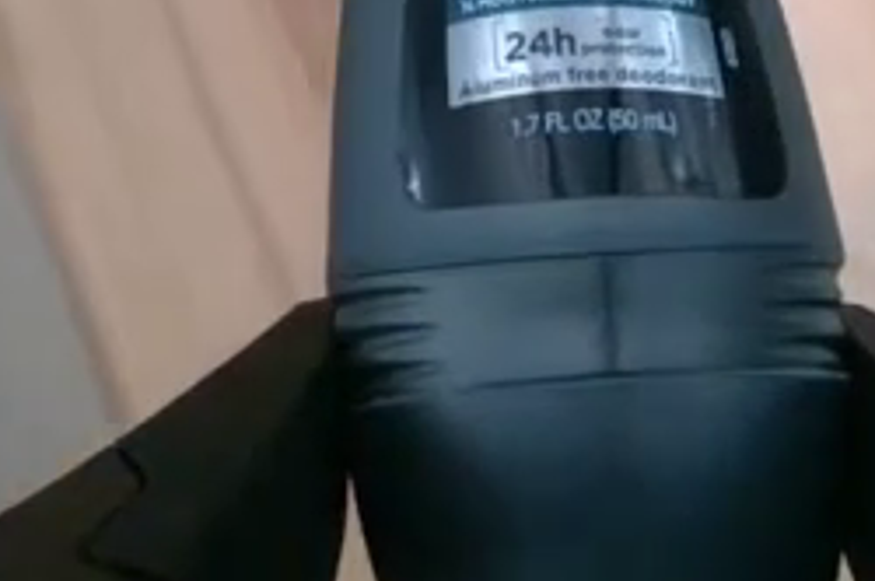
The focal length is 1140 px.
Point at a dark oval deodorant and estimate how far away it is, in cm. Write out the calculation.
Pixel: (582, 215)
Edges: (332, 238), (833, 224)
Size in the image = sqrt((833 - 332)^2 + (238 - 224)^2) = 501 px
True size ≈ 4.2 cm
Depth = focal length * true size / size in the image = 1140 * 4.2 / 501 = 9.6 cm
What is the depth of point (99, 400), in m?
0.225
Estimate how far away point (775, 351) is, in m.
0.088
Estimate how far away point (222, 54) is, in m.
0.243
